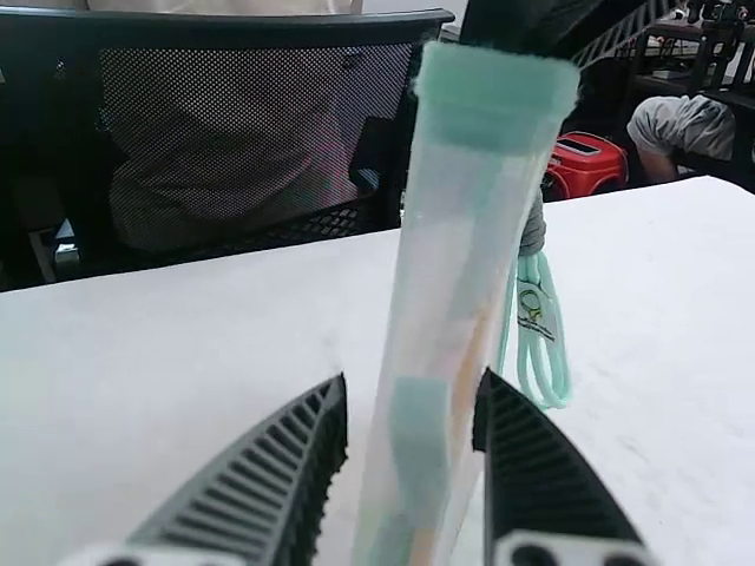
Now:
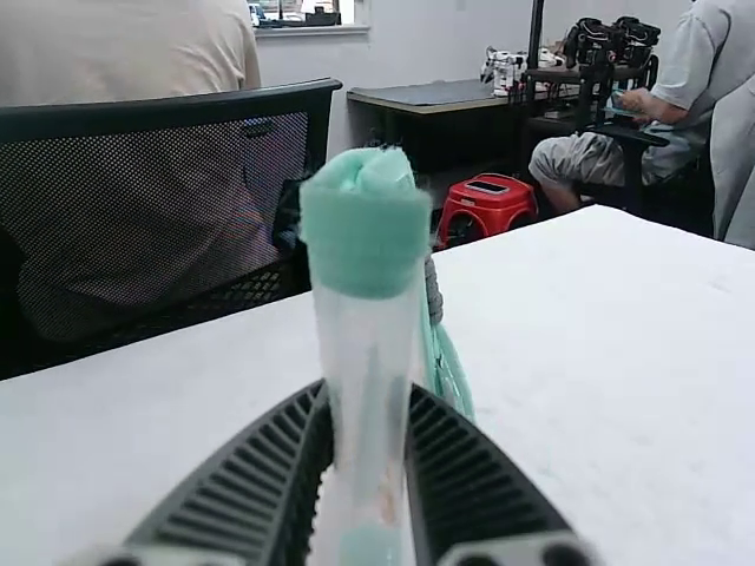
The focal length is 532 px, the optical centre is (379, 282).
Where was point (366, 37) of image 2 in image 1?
out of view
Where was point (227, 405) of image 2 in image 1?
[307, 333]
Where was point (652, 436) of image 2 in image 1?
[747, 433]
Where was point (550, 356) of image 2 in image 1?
[642, 334]
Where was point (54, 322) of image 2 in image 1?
[145, 230]
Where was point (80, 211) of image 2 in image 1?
[179, 125]
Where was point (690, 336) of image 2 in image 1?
out of view
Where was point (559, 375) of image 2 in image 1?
[651, 355]
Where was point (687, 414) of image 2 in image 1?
out of view
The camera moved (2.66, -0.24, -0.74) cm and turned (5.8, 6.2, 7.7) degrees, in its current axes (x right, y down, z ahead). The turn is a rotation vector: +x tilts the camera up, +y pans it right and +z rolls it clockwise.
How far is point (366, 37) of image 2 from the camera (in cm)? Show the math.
Match in image 1: out of view, so can't triangulate
Depth ≈ 255.9 cm
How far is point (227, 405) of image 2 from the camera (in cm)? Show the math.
Match in image 1: (307, 333)
Lens distortion: small
Corrected for the turn = (307, 333) rotated by (-5.8, -6.2, -7.7) degrees = (257, 403)
Shift in x = 257 - 227 = 30 px
Pixels from centre = 257 - 379 = -122 px
Depth = (focal length · move right - pixels from centre · move ahead) / shift = (532 · 2.66 - (-122) · (-0.74)) / 30 = (1415.12 - 90.28) / 30 = 1324.84 / 30 = 44.2 cm
